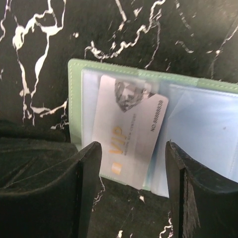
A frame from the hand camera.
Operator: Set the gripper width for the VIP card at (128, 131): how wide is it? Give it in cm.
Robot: 5.4cm
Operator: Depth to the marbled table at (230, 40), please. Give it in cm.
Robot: 13.5cm
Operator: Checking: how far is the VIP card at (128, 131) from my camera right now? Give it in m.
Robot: 0.169m
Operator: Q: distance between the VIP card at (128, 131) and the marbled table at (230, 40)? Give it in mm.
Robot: 95mm
